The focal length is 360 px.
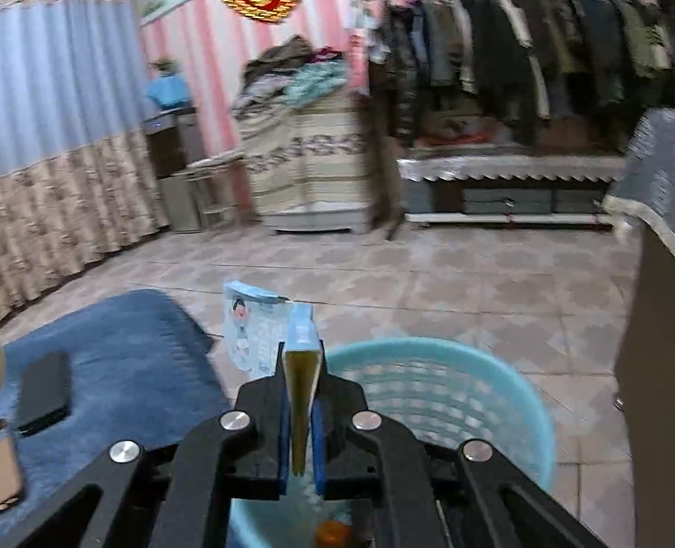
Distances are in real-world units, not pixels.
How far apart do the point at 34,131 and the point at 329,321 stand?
2446 mm

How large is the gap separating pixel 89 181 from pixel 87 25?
1381 mm

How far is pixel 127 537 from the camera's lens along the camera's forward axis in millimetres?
45

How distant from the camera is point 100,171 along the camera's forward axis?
2.299m

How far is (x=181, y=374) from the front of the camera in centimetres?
36.0

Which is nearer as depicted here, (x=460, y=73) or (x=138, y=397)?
(x=138, y=397)

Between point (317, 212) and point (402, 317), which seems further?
point (317, 212)

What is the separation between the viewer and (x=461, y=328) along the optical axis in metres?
1.146

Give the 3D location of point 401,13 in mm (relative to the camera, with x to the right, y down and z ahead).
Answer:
(358, -1280, 1431)

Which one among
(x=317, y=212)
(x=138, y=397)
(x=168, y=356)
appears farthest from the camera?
(x=317, y=212)

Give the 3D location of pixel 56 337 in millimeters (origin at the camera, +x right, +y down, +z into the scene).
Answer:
(-424, 104, 420)

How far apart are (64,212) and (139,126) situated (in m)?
1.012

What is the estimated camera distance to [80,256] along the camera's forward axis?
2251 millimetres

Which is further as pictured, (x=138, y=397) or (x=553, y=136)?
(x=553, y=136)

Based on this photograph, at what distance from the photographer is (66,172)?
80.36 inches

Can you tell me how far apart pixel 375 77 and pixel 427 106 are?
0.460m

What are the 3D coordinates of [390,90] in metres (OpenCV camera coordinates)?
(0.308, -0.979, 1.745)

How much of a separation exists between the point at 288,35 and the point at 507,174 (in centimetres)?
169.9

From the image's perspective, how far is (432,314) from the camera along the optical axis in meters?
1.250

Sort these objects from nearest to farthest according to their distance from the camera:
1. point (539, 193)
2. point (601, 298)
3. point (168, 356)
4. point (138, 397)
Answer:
1. point (138, 397)
2. point (168, 356)
3. point (601, 298)
4. point (539, 193)

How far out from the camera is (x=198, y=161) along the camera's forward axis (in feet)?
8.569

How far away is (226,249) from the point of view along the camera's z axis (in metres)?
2.228

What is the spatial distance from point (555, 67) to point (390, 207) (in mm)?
1315
